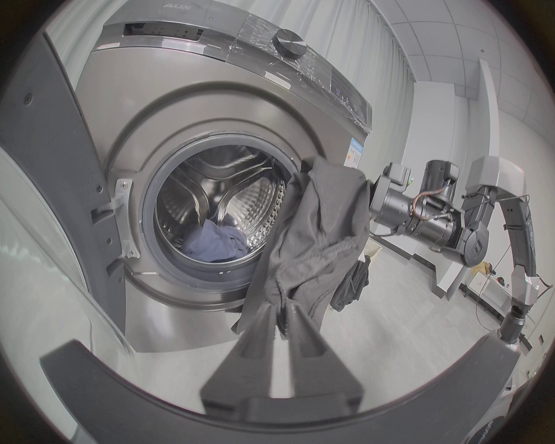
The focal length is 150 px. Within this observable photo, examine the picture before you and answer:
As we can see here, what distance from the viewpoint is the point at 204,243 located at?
385mm

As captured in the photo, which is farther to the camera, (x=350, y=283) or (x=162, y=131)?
(x=350, y=283)

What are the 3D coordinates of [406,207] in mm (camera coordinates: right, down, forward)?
(178, -19, 165)

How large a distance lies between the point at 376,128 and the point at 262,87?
160.7cm

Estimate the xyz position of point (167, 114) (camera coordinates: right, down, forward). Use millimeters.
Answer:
(-145, -142, 144)

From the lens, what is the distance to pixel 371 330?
585 mm

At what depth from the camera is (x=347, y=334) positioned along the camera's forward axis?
1.818 feet

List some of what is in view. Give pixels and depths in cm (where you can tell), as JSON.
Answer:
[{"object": "grey garment", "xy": [323, 231]}, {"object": "blue garment", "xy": [214, 243], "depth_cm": 39.5}]

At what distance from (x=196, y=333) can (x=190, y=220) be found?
0.36 metres

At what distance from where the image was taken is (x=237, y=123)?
0.20 meters

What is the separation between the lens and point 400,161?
5.838ft

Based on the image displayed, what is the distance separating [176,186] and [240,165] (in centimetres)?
22.4

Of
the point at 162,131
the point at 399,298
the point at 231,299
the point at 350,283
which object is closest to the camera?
the point at 162,131

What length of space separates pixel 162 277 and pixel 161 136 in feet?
0.80

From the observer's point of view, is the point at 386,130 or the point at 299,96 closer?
the point at 299,96

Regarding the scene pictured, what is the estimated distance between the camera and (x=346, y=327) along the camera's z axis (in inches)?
23.44

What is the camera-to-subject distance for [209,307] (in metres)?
0.31

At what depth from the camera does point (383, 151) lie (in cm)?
139.0
